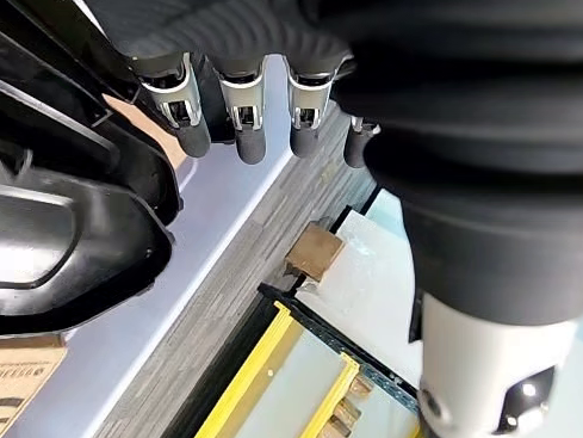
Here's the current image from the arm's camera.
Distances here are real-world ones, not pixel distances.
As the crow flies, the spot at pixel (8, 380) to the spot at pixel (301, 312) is one hundred seventeen centimetres.
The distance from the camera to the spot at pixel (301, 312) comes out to one hundred forty-four centimetres.
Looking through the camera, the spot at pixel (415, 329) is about nine centimetres away.
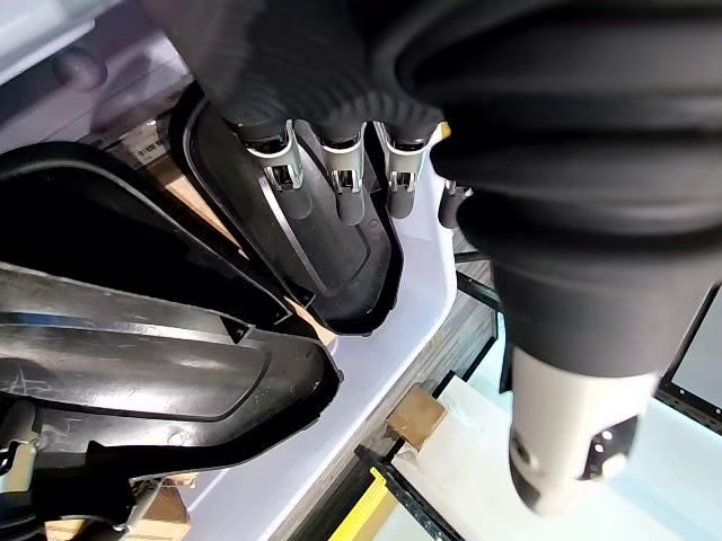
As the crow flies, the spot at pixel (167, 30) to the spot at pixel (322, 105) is three centimetres.
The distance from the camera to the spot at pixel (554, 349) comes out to six centimetres.
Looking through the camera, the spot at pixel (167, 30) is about seven centimetres away.
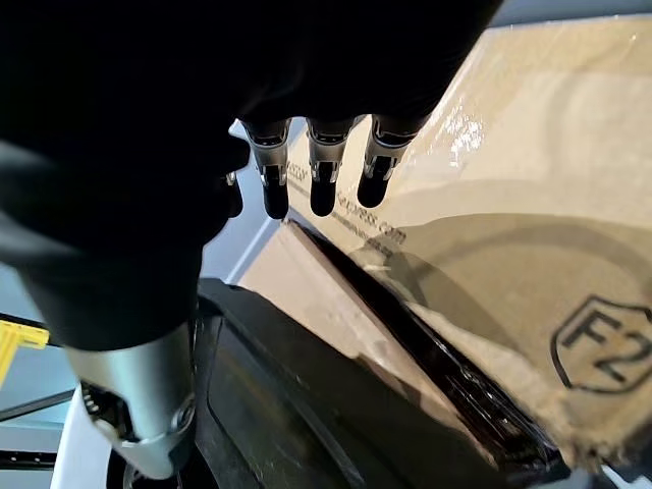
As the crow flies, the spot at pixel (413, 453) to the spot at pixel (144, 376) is eleven centimetres.
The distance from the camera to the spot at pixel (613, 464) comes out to thirteen centimetres.
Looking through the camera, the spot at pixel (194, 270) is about seven centimetres away.
